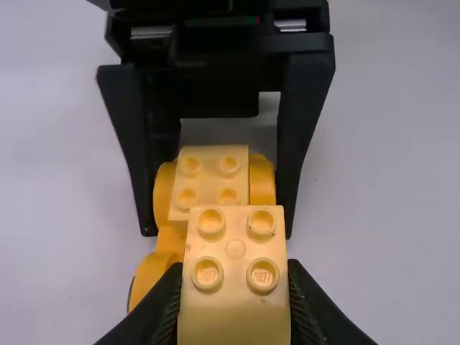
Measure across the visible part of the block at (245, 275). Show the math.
True span ≈ 3.1 cm
Edge pixels: (182, 275), (287, 275)
Span in pixels = 287 - 182 = 105 px
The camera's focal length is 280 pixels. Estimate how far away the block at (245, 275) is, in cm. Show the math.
Depth = focal length · true span / span in pixels = 280 · 3.1 / 105 = 8.3 cm
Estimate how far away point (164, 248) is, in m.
0.115
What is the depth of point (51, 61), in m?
0.245
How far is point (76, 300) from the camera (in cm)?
13.2
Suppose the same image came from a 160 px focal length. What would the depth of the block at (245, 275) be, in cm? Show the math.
Depth = focal length · true span / span in pixels = 160 · 3.1 / 105 = 4.7 cm
